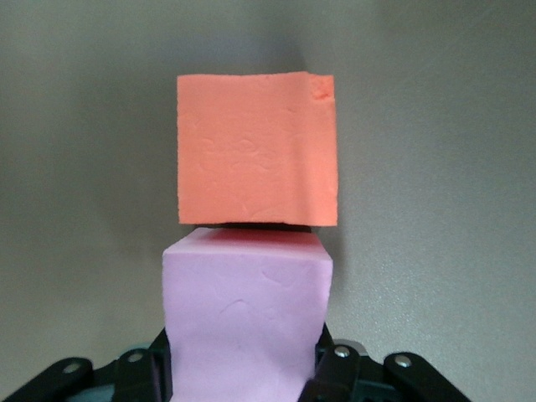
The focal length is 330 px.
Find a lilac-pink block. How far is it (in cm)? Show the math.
Position in the image: (246, 292)
Edge pixels: (165, 314), (325, 314)
Size in the image = 325 − 165 = 160 px
Physical size ≈ 5.6 cm
Depth = focal length × physical size ÷ size in the image = 330 × 5.6 ÷ 160 = 11.5 cm
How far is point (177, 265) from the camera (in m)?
0.112
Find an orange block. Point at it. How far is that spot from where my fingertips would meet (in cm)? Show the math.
Where the fingertips would meet: pixel (248, 320), depth ≈ 16.4 cm
Orange block: pixel (257, 134), depth ≈ 12.3 cm
Forward = object depth − fingertip depth = 12.3 − 16.4 = -4.1 cm
Right of the fingertips ≈ 0.6 cm
Down from the fingertips ≈ -8.5 cm
Straight-line distance = √(forward² + right² + down²) = √((-4.1)² + 0.6² + (-8.5)²) = 9.5 cm
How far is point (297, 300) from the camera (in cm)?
11.2
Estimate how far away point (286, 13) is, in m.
0.178
